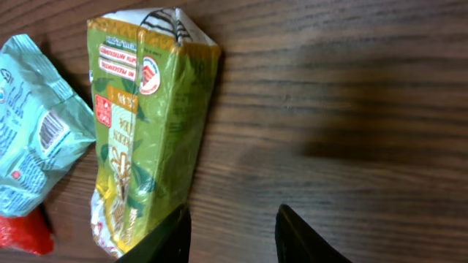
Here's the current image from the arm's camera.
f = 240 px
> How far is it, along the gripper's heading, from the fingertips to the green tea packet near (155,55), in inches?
About 0.9 inches.
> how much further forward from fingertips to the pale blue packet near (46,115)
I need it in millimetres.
About 64 millimetres.
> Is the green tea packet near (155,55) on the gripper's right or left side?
Left.
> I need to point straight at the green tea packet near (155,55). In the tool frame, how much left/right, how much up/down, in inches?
Left 1.1 inches, then up 2.4 inches.
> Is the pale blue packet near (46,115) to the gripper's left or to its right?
Left.
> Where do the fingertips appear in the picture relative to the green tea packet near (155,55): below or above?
Below.
